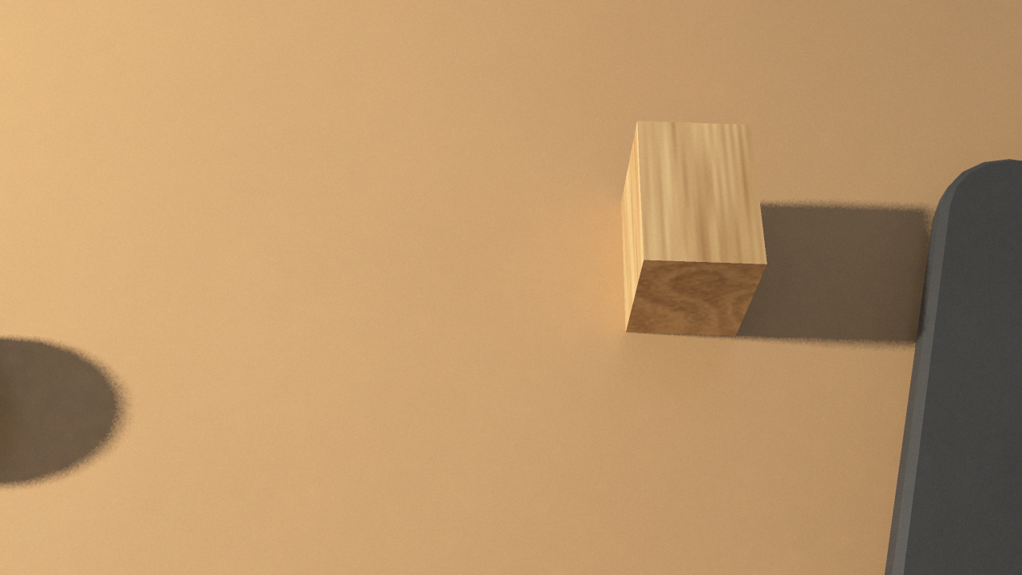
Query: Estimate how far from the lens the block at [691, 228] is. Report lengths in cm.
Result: 26.3 cm
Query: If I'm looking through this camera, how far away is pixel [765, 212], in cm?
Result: 31.1 cm
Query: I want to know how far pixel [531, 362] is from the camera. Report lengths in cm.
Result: 28.4 cm
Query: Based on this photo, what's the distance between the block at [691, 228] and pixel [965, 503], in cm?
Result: 9.3 cm
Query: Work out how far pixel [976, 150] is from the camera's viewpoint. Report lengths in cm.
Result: 32.5 cm
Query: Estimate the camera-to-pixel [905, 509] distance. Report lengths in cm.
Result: 25.6 cm
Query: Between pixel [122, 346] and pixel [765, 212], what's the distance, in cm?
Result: 18.3 cm
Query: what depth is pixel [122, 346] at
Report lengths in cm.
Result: 28.3 cm
